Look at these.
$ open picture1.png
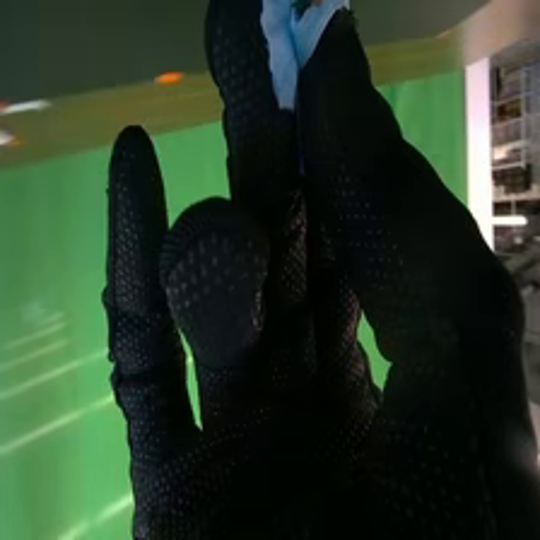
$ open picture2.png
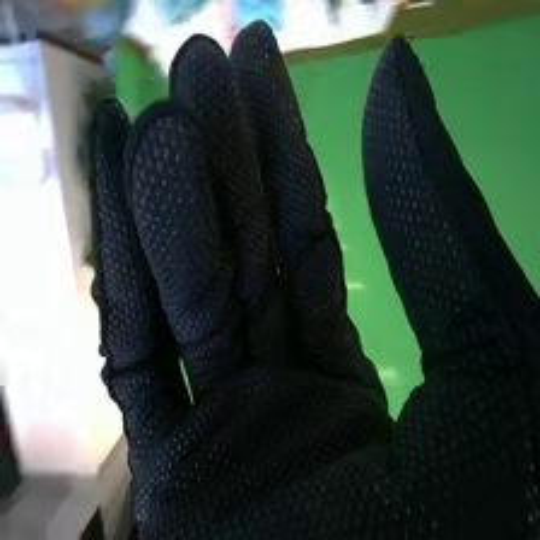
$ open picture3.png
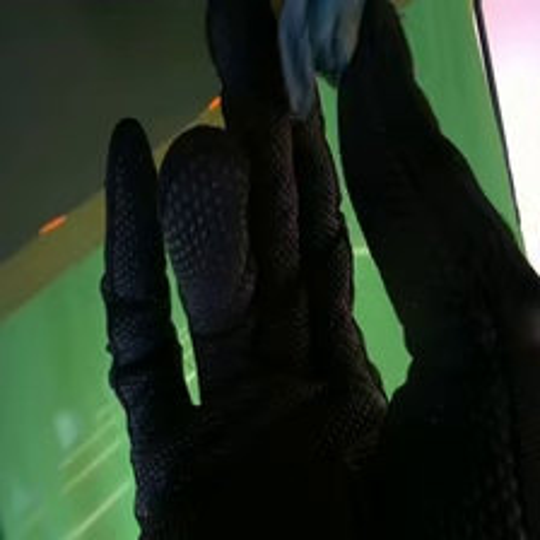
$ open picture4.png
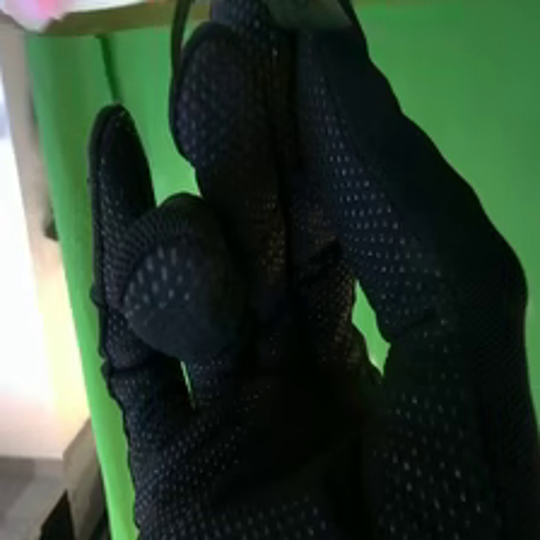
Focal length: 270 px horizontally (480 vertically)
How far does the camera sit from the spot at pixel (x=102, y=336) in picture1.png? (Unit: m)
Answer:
0.445
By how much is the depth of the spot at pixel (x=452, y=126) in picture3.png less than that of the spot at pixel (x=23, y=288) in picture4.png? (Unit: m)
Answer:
1.369
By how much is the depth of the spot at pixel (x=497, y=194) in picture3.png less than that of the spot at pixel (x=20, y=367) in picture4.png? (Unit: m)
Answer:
1.430
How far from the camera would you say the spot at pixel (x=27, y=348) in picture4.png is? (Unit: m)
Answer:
2.212
